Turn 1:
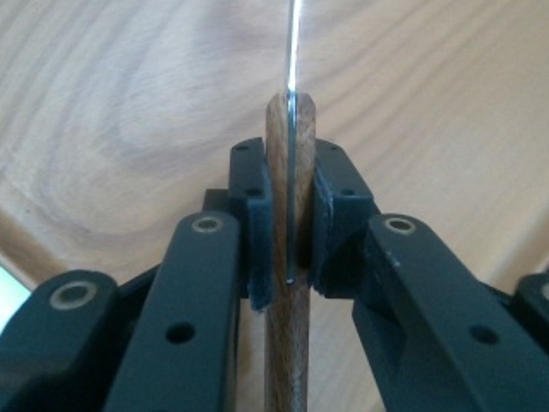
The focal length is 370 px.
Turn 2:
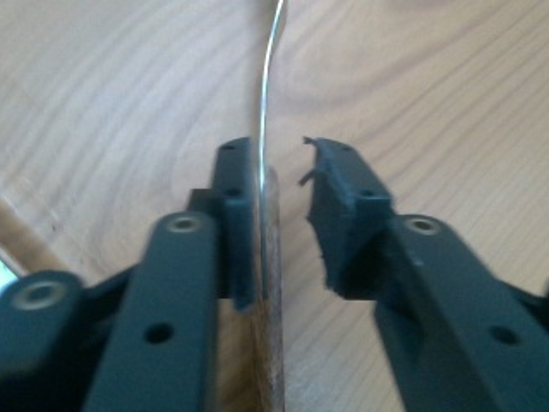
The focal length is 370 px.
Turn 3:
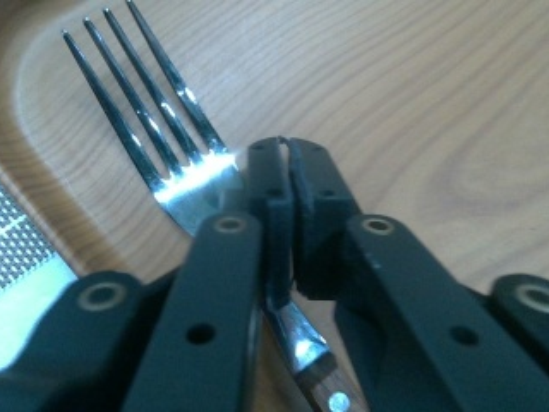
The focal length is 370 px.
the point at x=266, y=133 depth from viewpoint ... 4in
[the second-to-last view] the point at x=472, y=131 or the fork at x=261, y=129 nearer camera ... the fork at x=261, y=129
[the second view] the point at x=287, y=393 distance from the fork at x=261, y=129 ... 4in
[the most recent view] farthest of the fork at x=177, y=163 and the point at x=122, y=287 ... the fork at x=177, y=163
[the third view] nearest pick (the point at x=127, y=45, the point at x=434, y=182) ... the point at x=127, y=45
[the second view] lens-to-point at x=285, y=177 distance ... 5in
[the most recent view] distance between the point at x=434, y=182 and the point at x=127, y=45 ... 4in
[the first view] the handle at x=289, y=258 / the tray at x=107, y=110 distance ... 3in
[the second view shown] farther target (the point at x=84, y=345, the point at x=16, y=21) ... the point at x=16, y=21
